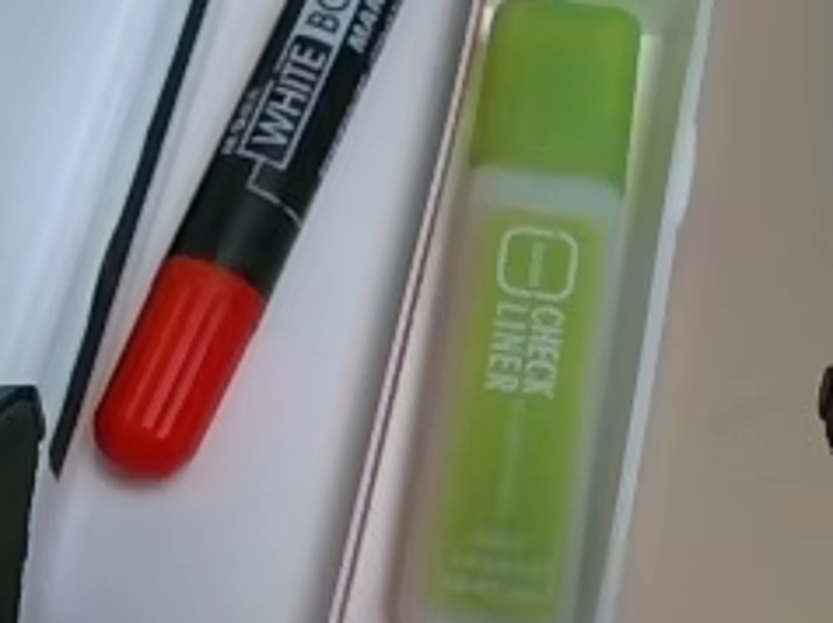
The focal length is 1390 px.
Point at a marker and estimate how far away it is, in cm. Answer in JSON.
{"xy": [278, 159], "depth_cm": 21.3}
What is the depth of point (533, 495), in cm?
20.1
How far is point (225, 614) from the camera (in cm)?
20.1
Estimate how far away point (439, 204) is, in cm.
22.4
